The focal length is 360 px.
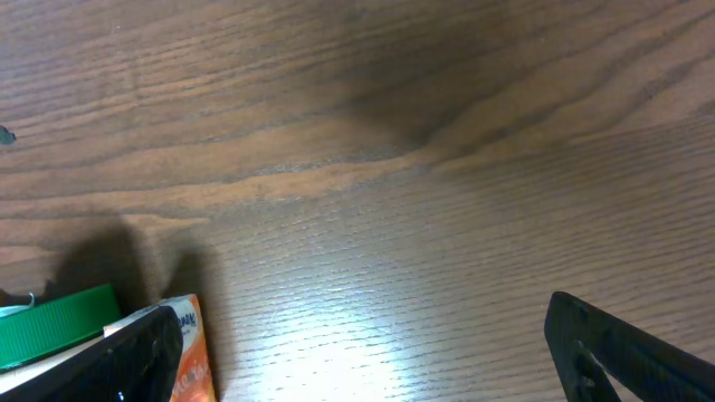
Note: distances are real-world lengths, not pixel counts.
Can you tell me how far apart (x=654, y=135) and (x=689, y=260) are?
71 mm

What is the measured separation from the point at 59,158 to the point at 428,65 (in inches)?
9.41

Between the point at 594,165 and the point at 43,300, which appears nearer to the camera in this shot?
the point at 594,165

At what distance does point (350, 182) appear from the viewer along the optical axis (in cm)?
21.4

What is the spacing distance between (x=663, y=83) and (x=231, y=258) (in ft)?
0.869

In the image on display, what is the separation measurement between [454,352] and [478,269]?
50mm

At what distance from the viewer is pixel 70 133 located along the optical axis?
230 millimetres

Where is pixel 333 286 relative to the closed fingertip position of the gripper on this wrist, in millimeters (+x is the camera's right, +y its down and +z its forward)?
(-12, 17, 120)

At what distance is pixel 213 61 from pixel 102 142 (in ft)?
0.291

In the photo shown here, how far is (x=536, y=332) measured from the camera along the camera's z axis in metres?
0.205

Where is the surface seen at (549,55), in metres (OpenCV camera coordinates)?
(0.110, -0.081, 0.202)

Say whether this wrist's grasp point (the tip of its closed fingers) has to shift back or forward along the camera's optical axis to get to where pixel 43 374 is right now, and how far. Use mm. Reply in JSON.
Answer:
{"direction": "back", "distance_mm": 31}

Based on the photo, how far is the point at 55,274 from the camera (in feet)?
0.762

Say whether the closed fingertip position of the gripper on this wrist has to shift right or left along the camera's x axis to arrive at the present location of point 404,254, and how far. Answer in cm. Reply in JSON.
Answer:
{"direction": "right", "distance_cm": 3.0}

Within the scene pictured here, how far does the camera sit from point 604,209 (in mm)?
200

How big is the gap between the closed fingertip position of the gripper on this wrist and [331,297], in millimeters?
124

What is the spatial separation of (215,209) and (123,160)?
6.8cm

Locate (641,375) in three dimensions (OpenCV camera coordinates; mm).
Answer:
(52, 32, 65)

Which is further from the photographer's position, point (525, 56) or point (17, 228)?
point (17, 228)

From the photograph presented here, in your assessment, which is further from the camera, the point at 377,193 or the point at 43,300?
the point at 43,300

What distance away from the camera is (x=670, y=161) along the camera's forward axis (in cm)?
19.7

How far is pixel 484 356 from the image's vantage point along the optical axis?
0.208 metres

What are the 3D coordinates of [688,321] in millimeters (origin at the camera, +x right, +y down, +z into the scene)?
(183, 67, 197)

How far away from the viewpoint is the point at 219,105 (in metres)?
0.221

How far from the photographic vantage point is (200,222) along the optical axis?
0.223 meters
